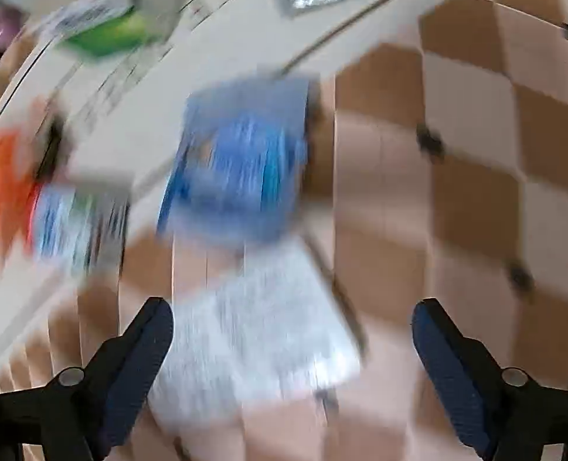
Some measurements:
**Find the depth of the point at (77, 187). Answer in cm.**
About 25.7 cm

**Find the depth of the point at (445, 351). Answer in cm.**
About 8.1 cm

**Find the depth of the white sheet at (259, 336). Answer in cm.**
About 20.3 cm

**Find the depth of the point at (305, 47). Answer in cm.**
About 19.6 cm

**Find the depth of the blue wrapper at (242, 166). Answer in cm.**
About 18.9 cm

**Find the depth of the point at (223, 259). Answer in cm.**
About 21.1 cm

